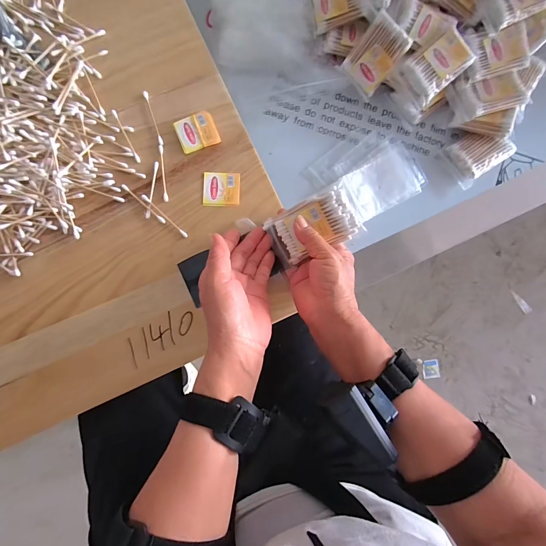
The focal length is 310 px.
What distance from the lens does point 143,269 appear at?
375 millimetres

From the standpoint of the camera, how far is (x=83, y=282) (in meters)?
0.372

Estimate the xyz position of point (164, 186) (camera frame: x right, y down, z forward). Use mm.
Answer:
(-134, -107, 382)

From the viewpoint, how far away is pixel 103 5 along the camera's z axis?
40.0cm

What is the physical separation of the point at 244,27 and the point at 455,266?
0.860m

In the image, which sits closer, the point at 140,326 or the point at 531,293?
the point at 140,326

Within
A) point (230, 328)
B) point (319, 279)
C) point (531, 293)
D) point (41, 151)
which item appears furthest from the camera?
point (531, 293)

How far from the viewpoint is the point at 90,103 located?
0.384 metres

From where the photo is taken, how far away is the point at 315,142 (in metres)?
0.449

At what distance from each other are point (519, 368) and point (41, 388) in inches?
43.88

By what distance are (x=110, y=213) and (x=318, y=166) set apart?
283mm

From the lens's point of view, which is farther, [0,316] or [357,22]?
[357,22]

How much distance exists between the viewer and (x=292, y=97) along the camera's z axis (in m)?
0.446

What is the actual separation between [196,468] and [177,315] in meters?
0.179

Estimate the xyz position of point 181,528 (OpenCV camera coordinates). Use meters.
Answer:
(-0.062, 0.172, 0.209)

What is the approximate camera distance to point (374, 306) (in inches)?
34.77

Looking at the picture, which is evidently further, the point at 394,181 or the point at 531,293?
the point at 531,293

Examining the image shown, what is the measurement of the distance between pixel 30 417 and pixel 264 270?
31.0 cm

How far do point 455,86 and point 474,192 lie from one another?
14.7 cm

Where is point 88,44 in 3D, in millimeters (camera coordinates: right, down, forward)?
(-231, -285, 390)

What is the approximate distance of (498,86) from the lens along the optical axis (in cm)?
41.8

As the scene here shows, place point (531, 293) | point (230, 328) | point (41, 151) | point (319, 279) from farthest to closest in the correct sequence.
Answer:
point (531, 293), point (41, 151), point (319, 279), point (230, 328)

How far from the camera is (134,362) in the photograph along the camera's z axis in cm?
36.4
